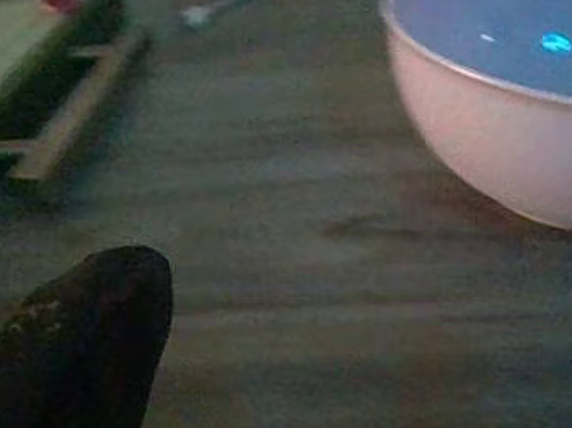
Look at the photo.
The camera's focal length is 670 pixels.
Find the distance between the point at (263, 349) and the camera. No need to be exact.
The camera is 16 centimetres from the point at (263, 349).
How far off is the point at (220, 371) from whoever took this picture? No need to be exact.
Approximately 16 centimetres.
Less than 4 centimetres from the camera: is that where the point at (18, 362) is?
No
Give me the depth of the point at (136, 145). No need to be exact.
Somewhere near 25 centimetres.
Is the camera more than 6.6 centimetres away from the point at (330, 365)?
Yes
